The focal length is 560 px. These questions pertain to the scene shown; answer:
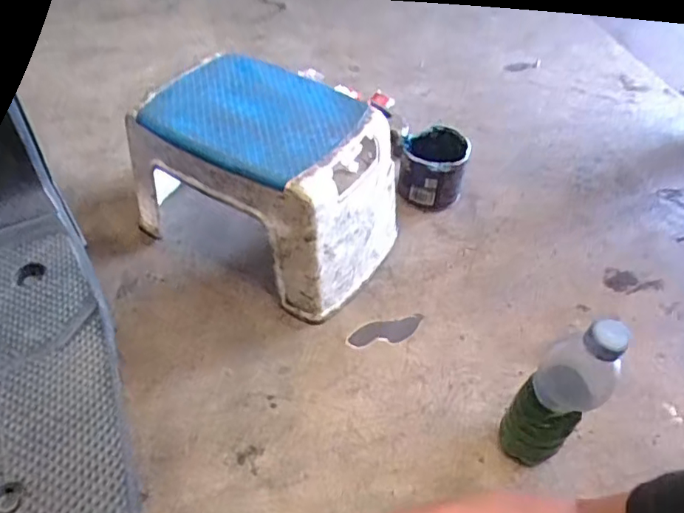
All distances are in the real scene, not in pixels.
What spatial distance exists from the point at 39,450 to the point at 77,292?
12.8 cm

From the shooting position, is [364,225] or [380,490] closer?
[380,490]

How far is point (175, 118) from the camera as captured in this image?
2.331 ft

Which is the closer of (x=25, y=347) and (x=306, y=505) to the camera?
(x=25, y=347)

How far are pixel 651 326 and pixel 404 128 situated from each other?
0.593 metres

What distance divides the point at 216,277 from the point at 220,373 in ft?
0.554

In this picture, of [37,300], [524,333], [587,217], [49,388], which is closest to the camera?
[49,388]

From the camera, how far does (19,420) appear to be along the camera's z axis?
1.030 ft

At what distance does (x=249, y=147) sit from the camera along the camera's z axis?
0.664m

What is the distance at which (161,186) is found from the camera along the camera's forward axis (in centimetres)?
102.4

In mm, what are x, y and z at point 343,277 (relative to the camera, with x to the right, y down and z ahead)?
(1, 28, 738)

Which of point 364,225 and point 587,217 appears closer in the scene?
point 364,225

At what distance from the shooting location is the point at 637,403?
2.177 ft

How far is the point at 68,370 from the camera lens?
341mm

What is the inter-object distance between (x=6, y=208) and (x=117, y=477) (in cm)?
26.6

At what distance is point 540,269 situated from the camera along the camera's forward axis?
31.74 inches

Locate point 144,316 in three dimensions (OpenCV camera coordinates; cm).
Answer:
(-26.4, 8.0, 74.5)

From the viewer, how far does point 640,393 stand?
26.50 inches

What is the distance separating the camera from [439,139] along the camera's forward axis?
0.855m

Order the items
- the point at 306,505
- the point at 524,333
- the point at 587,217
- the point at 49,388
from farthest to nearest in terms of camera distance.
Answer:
the point at 587,217 → the point at 524,333 → the point at 306,505 → the point at 49,388

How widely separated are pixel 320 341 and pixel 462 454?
220 millimetres

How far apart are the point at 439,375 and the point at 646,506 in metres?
0.440

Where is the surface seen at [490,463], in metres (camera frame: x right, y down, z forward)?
(0.163, 0.228, 0.612)
